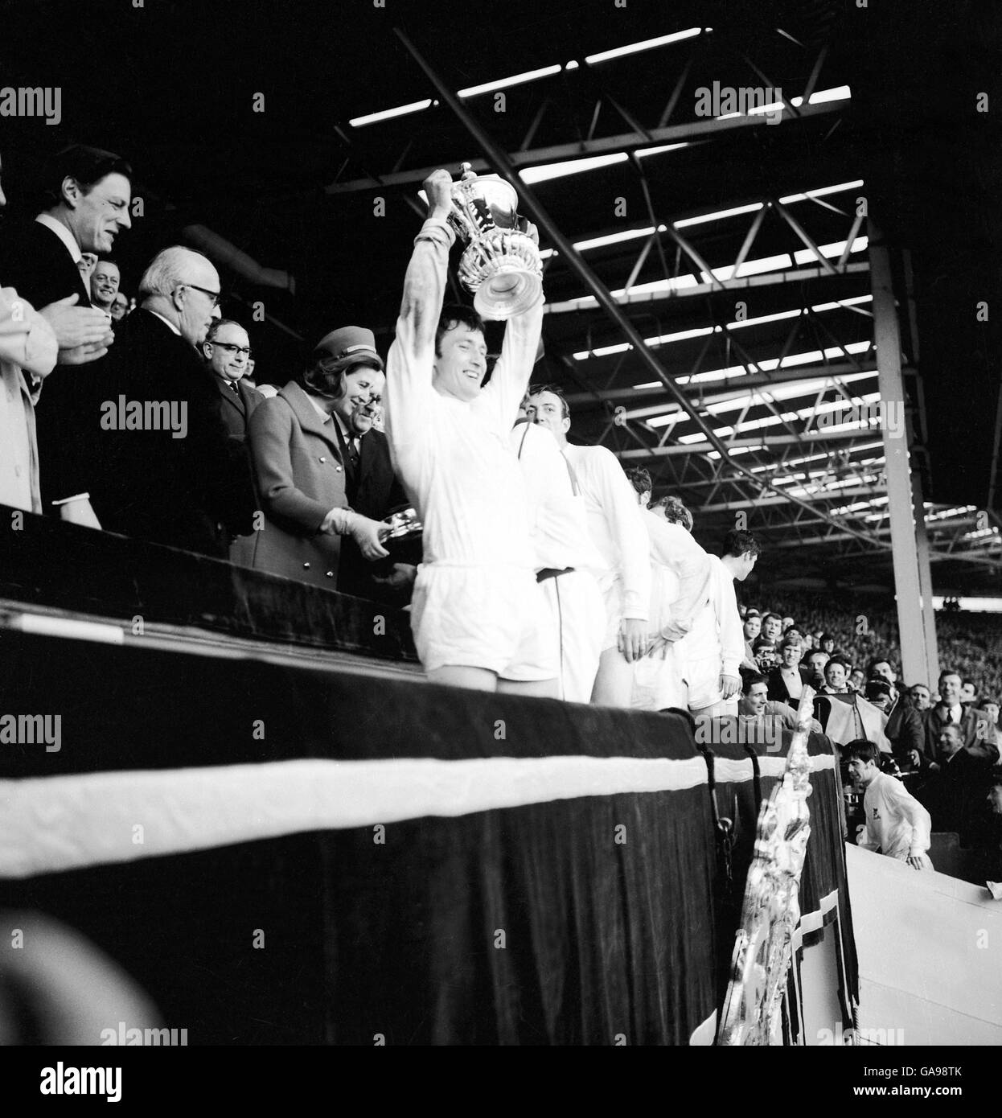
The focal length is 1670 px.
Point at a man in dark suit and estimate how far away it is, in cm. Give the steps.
Pixel: (170, 421)
Endpoints: (161, 252), (177, 546)
Size in pixels = sqrt((177 - 161)**2 + (546 - 252)**2) = 294 px
Actual size ~ 82.6 cm
Depth = focal length * actual size / size in pixels = 1670 * 82.6 / 294 = 469.2 cm
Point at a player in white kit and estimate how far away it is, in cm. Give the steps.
Pixel: (466, 480)
Endpoints: (429, 175), (492, 690)
Size in pixels = sqrt((492 - 429)**2 + (690 - 175)**2) = 519 px
Actual size ~ 138.8 cm
Depth = focal length * actual size / size in pixels = 1670 * 138.8 / 519 = 446.6 cm
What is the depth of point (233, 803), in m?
2.75
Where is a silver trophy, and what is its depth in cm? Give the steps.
Pixel: (494, 246)
Endpoints: (467, 163), (513, 314)
Size in pixels = sqrt((513 - 467)**2 + (314 - 163)**2) = 158 px
Actual size ~ 46.2 cm
Depth = focal length * actual size / size in pixels = 1670 * 46.2 / 158 = 488.3 cm
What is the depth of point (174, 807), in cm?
268.3
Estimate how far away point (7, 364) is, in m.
4.23
